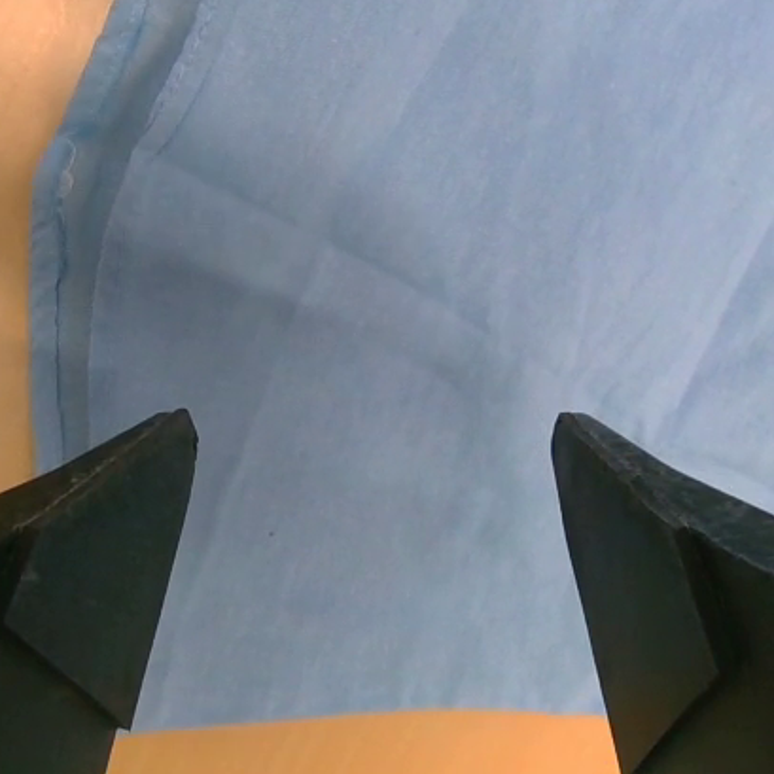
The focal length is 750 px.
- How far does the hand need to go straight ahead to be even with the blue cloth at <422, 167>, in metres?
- Approx. 0.069 m.
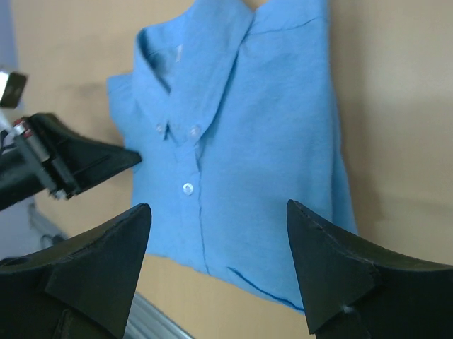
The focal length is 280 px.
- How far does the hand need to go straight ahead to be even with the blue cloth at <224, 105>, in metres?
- Approx. 0.105 m.
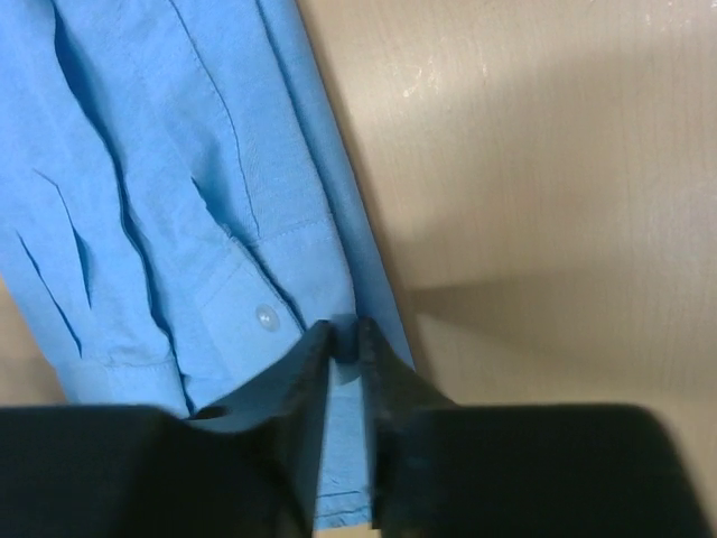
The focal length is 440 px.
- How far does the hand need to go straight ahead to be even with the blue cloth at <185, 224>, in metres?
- Approx. 0.054 m.
